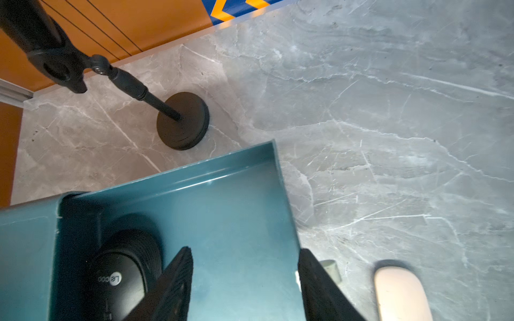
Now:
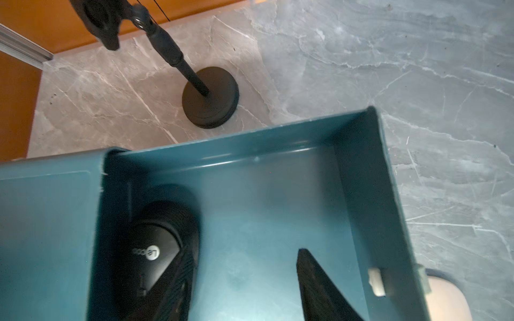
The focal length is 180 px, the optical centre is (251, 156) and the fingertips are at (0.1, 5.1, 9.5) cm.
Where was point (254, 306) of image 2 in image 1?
[218, 313]
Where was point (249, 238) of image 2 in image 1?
[208, 254]
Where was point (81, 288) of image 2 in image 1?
[42, 320]
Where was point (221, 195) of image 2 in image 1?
[181, 217]
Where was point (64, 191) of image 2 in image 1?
[27, 235]
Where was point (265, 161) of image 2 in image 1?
[220, 182]
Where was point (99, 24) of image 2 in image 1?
[61, 77]
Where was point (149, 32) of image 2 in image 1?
[111, 75]
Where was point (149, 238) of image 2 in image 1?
[112, 266]
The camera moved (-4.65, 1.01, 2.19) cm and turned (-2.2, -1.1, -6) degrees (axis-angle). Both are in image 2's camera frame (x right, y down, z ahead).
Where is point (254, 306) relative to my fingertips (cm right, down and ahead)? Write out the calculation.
Match in image 1: (218, 313)
Lens distortion: small
Without the rotation = (218, 313) rotated by (2.2, 1.1, 6) degrees = (207, 297)
Disparity in x = 207 - 254 = -47 px
Pixels from centre = 207 - 251 = -44 px
Depth = (focal length · move right - pixels from centre · move ahead) / disparity = (180 · (-4.65) - (-44) · 2.19) / (-47) = (-837 - (-96.36)) / (-47) = -740.64 / (-47) = 15.8 cm
Right of the camera ≈ 0.3 cm
Down from the camera ≈ 12.3 cm
From the fingertips = (right, down, depth) - fingertips = (0.3, 12.3, 15.8) - (0.1, 5.1, 9.5) = (0.2, 7.2, 6.3) cm
Between the fingers? no
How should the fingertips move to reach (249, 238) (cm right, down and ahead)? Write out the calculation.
Match in image 1: (208, 254)
Lens distortion: small
Without the rotation = (208, 254) rotated by (2.2, 1.1, 6) degrees = (203, 240)
Disparity in x = 203 - 249 = -46 px
Pixels from centre = 203 - 251 = -48 px
Depth = (focal length · move right - pixels from centre · move ahead) / disparity = (180 · (-4.65) - (-48) · 2.19) / (-46) = (-837 - (-105.12)) / (-46) = -731.88 / (-46) = 15.9 cm
Right of the camera ≈ -0.2 cm
Down from the camera ≈ 6.7 cm
From the fingertips = (right, down, depth) - fingertips = (-0.2, 6.7, 15.9) - (0.1, 5.1, 9.5) = (-0.3, 1.6, 6.4) cm
Between the fingers? no
